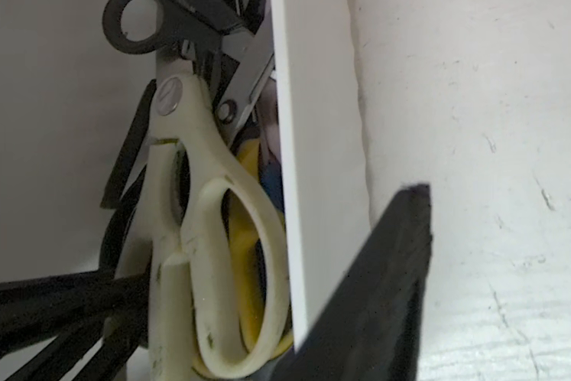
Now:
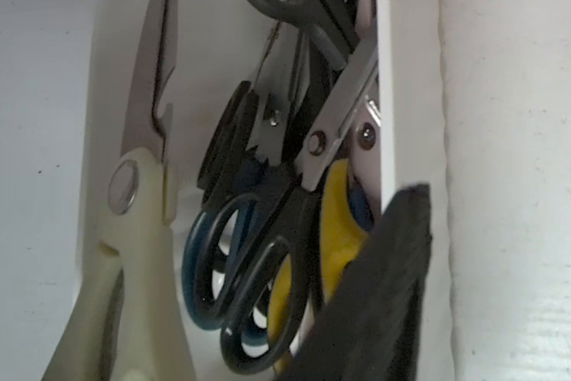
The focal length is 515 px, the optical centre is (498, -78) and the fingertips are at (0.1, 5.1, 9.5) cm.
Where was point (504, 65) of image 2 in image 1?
[416, 22]
